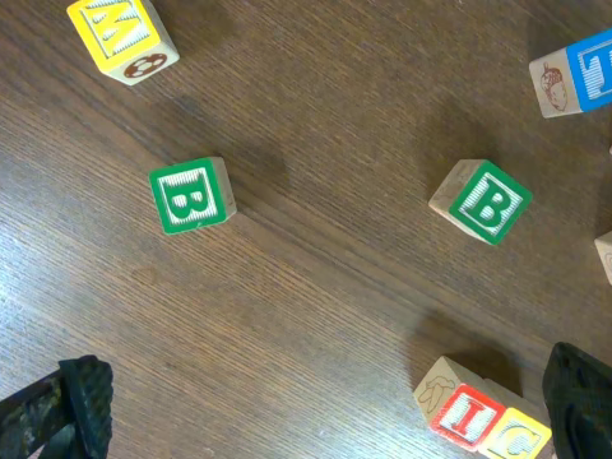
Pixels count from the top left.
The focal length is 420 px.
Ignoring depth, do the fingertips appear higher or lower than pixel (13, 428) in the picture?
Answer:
higher
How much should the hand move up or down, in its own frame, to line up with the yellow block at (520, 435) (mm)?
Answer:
down: 117 millimetres
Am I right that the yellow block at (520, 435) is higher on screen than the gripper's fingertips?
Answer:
no
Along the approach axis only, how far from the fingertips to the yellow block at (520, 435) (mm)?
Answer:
74 millimetres
